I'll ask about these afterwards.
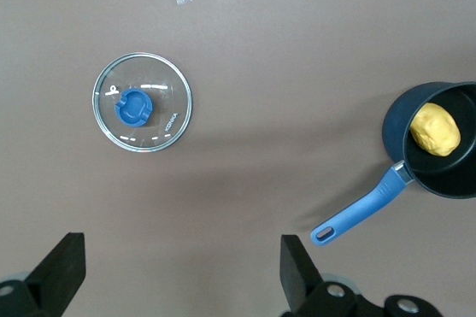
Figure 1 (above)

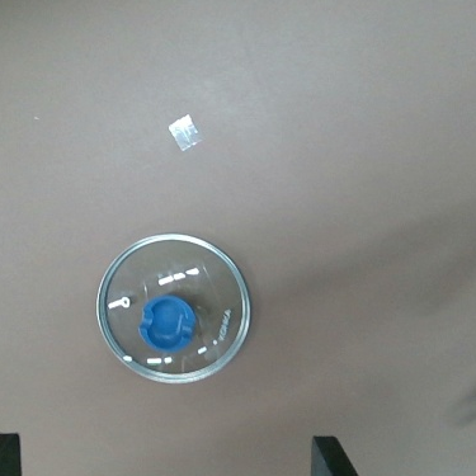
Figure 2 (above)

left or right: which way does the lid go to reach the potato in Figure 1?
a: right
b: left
a

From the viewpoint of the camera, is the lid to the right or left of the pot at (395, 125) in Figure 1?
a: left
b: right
a

